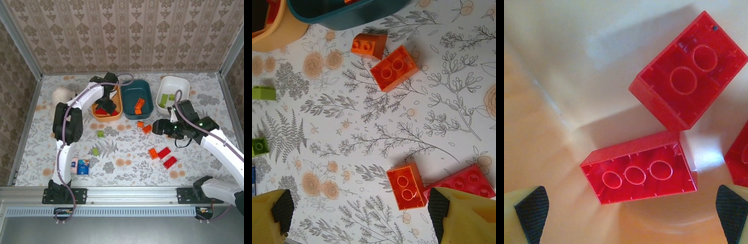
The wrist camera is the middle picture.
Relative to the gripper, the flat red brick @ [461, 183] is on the right.
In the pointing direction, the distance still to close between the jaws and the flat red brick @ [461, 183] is 3.3 inches.
